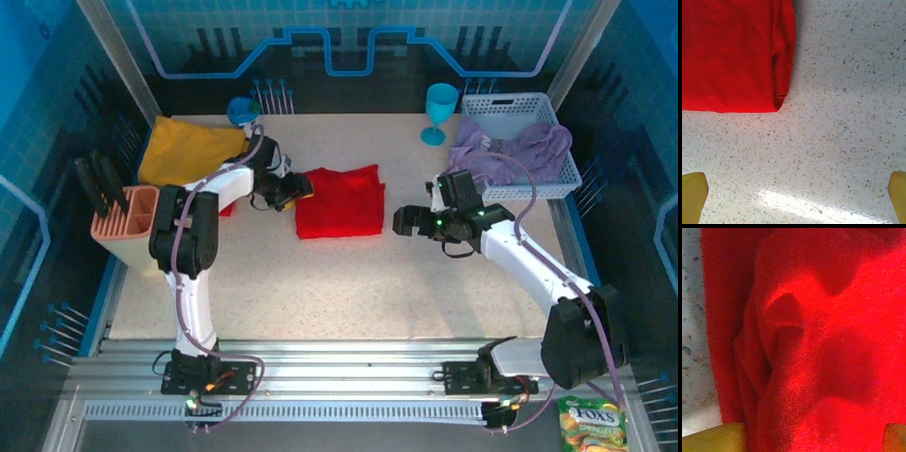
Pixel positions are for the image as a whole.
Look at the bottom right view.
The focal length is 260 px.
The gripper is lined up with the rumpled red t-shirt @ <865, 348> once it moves 19 mm to the right and 25 mm up.
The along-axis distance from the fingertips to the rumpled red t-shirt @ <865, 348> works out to 21 mm.
